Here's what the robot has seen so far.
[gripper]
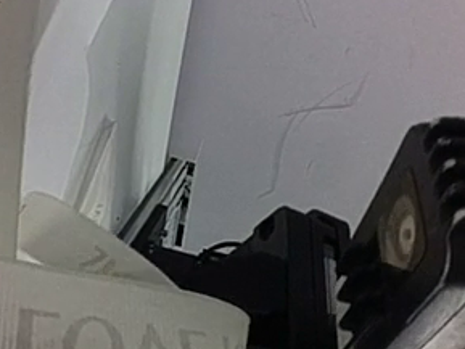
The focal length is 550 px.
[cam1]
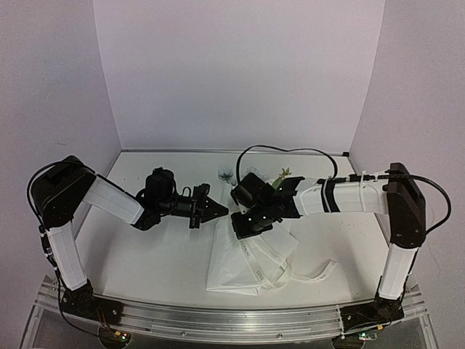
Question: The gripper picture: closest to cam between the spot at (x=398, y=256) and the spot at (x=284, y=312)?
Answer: The spot at (x=398, y=256)

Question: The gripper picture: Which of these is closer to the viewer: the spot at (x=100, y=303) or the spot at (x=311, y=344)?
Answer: The spot at (x=100, y=303)

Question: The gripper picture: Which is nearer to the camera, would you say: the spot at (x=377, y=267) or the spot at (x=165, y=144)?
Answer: The spot at (x=377, y=267)

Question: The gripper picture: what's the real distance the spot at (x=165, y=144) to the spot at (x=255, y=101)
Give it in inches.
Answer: 4.9in

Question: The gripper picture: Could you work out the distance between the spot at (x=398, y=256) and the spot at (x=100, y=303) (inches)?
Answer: 2.2in

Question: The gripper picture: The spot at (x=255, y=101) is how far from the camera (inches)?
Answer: 27.1in

